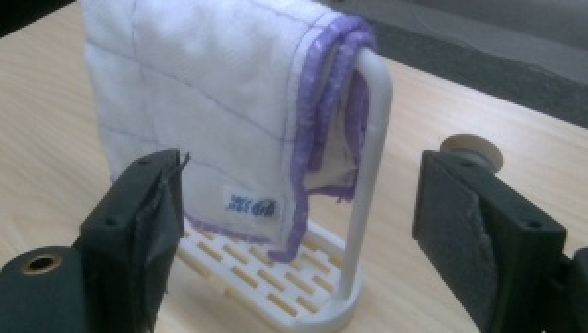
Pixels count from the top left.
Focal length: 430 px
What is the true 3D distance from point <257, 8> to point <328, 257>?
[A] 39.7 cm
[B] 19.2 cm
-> B
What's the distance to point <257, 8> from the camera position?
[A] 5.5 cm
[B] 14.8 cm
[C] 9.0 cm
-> B
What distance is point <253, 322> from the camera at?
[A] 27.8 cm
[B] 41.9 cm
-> A
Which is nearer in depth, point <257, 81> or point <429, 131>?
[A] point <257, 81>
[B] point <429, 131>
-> A
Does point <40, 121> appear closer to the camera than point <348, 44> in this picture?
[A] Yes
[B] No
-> B
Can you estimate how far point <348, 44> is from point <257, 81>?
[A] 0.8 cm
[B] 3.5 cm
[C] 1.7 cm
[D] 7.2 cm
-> B
